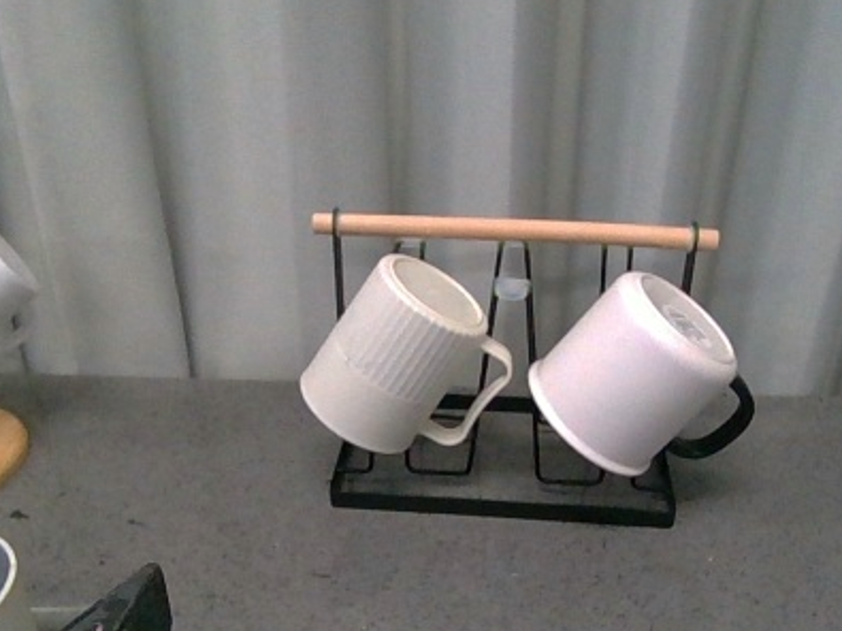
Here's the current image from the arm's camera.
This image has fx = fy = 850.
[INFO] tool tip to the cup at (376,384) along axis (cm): 35.1
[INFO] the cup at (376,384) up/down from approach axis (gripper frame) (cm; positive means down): 17.0
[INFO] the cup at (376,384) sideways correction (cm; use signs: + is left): 4.2
